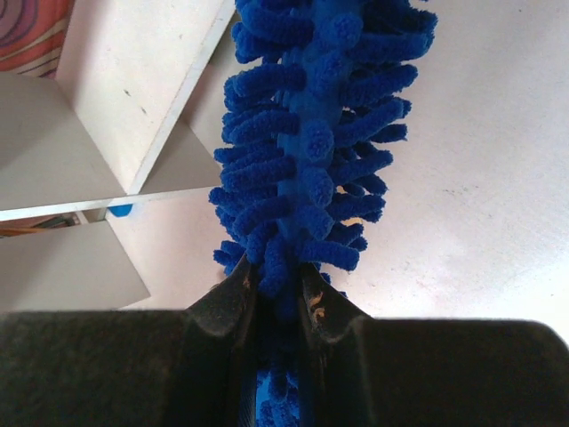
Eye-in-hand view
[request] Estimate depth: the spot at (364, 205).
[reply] Approximately 12.9 centimetres.
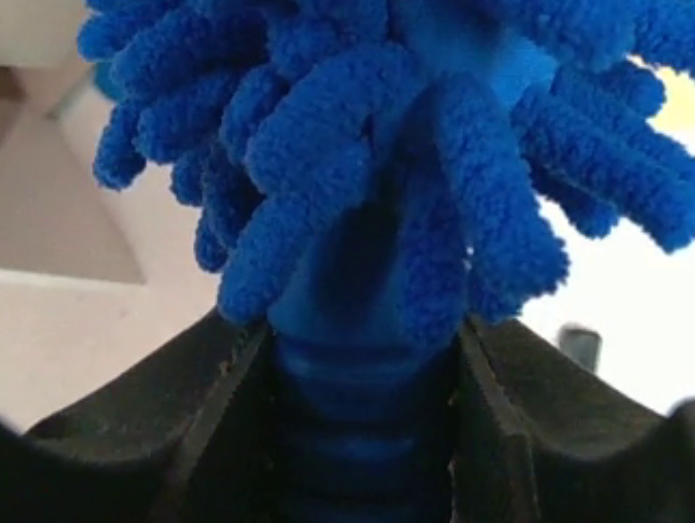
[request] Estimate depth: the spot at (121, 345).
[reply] Approximately 57.6 centimetres.
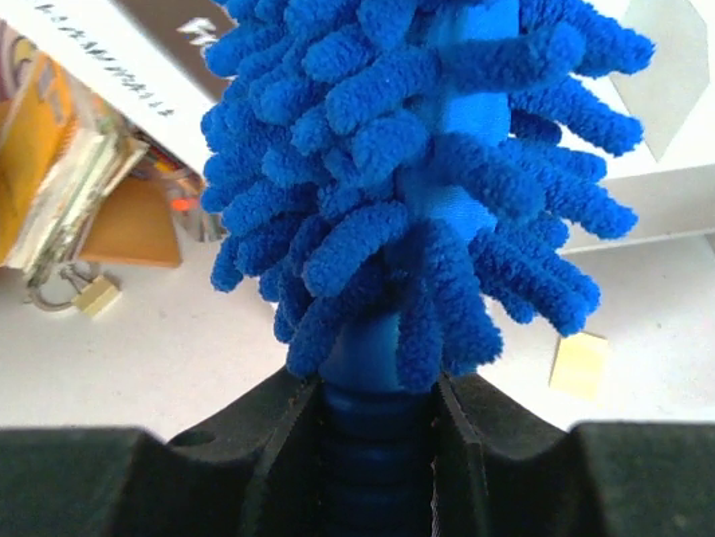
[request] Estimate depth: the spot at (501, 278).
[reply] Approximately 9.3 centimetres.
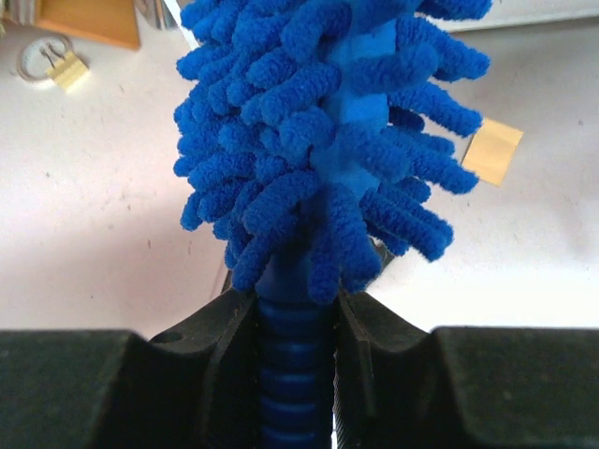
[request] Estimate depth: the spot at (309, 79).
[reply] Approximately 8.2 centimetres.
